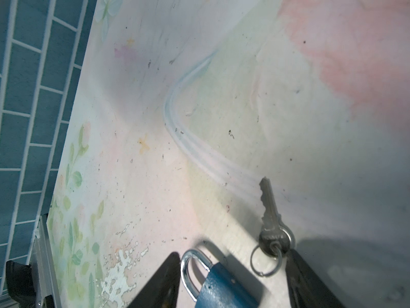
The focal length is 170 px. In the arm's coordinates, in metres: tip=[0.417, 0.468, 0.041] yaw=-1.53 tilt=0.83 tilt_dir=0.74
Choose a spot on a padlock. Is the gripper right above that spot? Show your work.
Padlock: at (220, 290)
Where the gripper would land: (249, 248)
Offset right in the image ≈ -0.014 m
Offset up in the image ≈ -0.023 m
Image right, in the arm's axes = (cos(yaw), sin(yaw)) = (cos(-1.53), sin(-1.53)) = (0.041, -0.999)
Image up, in the arm's axes = (-sin(yaw), cos(yaw)) = (0.999, 0.041)
Move = offset right × image right + offset up × image up = -0.014 × (0.041, -0.999) + (-0.023) × (0.999, 0.041) = (-0.024, 0.013) m
New position = tip + move = (0.417, 0.468) + (-0.024, 0.013) = (0.393, 0.481) m
Distance to move = √((-0.024)² + 0.013²) = 0.027 m
Lined up (within 0.02 m)? 0.027 ≥ 0.02, so no
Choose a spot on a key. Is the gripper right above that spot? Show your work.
Key: at (269, 211)
Where the gripper would land: (249, 248)
Offset right in the image ≈ 0.016 m
Offset up in the image ≈ 0.022 m
Image right, in the arm's axes = (cos(yaw), sin(yaw)) = (cos(-1.53), sin(-1.53)) = (0.041, -0.999)
Image up, in the arm's axes = (-sin(yaw), cos(yaw)) = (0.999, 0.041)
Move = offset right × image right + offset up × image up = 0.016 × (0.041, -0.999) + 0.022 × (0.999, 0.041) = (0.023, -0.015) m
New position = tip + move = (0.417, 0.468) + (0.023, -0.015) = (0.440, 0.453) m
Distance to move = √(0.023² + (-0.015)²) = 0.027 m
Lined up (within 0.02 m)? 0.027 ≥ 0.02, so no
